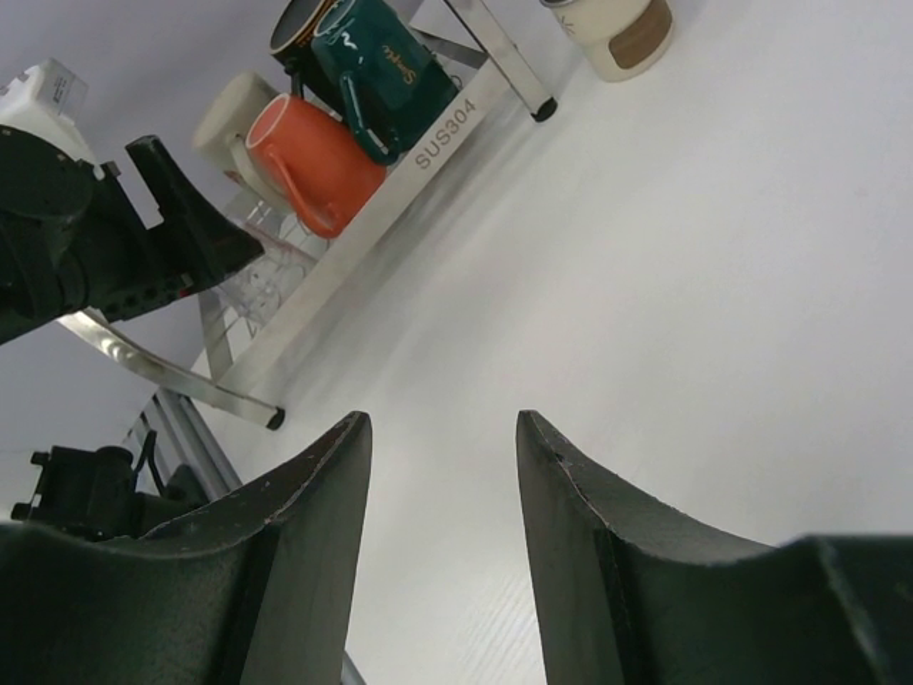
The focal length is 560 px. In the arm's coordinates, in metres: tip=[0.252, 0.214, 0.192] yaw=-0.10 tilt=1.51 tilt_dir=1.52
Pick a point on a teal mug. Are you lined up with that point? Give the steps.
Teal mug: at (378, 57)
Spot straight below the gripper: (675, 563)
Error right in the picture ≈ -0.098 m
Error up in the picture ≈ 0.365 m
Picture right, in the arm's axes = (cos(yaw), sin(yaw)) = (cos(-0.10), sin(-0.10)) = (0.995, -0.100)
Picture up, in the arm's axes = (-sin(yaw), cos(yaw)) = (0.100, 0.995)
Move = error right × picture right + error up × picture up = -0.098 × (0.995, -0.100) + 0.365 × (0.100, 0.995) = (-0.061, 0.373) m
Goal = tip + move = (0.252, 0.214) + (-0.061, 0.373) = (0.191, 0.587) m
Distance to move = √((-0.061)² + 0.373²) = 0.378 m
Lined up (within 0.02 m)? 0.378 ≥ 0.02, so no
